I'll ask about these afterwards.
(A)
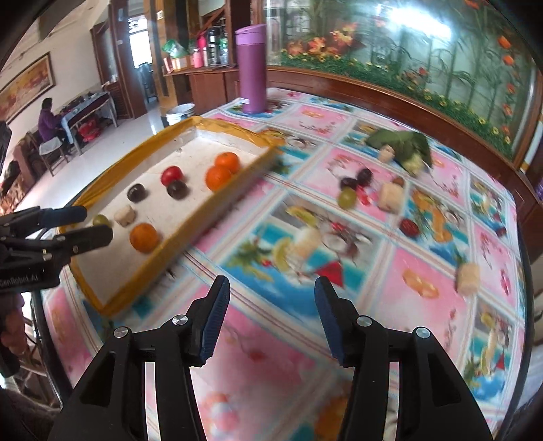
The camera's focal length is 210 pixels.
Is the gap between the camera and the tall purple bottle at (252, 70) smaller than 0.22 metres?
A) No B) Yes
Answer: A
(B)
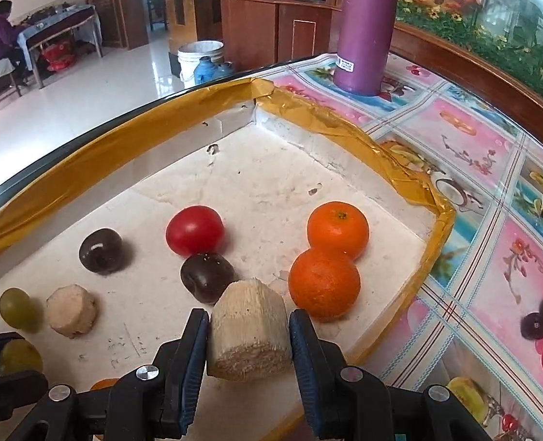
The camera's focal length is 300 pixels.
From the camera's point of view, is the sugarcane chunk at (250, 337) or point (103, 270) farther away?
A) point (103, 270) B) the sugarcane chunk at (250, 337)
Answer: A
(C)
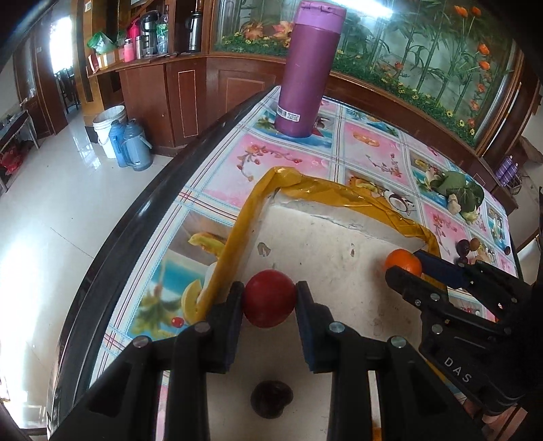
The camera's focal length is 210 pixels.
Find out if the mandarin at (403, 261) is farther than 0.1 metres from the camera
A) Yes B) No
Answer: A
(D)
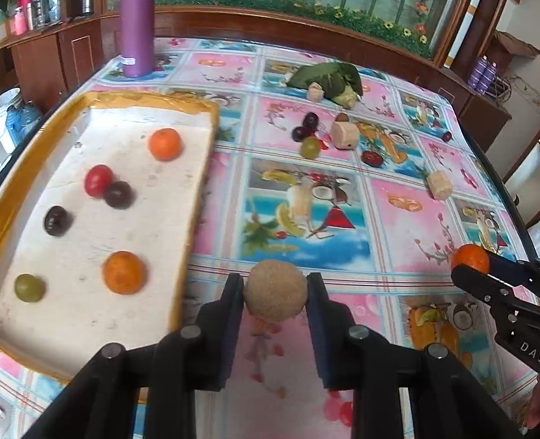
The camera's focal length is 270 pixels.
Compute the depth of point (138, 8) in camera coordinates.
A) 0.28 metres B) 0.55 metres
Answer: A
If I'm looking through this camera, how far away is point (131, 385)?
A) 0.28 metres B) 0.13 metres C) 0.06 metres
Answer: C
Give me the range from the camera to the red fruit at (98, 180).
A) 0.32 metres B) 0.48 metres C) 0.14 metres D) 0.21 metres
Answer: D
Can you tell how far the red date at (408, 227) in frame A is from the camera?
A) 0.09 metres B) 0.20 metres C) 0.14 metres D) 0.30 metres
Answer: B
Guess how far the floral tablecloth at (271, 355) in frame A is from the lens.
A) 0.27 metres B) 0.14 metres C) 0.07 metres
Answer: B
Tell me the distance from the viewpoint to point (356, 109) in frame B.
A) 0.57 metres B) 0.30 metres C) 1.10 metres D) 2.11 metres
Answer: B
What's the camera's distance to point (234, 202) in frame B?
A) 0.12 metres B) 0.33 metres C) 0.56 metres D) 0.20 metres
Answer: D
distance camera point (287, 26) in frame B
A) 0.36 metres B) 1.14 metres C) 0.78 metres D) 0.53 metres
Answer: B
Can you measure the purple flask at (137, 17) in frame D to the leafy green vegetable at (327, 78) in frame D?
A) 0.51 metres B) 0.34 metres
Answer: B
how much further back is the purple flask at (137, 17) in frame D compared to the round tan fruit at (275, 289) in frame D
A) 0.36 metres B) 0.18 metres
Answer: B
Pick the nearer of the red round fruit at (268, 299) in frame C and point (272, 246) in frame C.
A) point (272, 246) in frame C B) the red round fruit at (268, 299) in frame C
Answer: B
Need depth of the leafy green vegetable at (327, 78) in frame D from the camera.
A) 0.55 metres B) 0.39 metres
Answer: B
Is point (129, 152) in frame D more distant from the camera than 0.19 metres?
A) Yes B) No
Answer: A
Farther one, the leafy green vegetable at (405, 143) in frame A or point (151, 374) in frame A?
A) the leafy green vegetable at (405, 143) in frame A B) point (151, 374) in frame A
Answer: A
